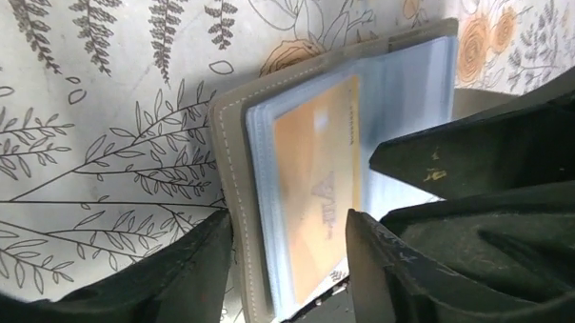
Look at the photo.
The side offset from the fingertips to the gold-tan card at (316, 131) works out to 0.010 metres right.
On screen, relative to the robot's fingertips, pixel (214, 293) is lower.
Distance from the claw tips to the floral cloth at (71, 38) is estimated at 0.089 metres.
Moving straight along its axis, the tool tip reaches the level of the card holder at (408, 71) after 0.078 metres.
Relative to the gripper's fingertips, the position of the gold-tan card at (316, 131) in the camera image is higher.
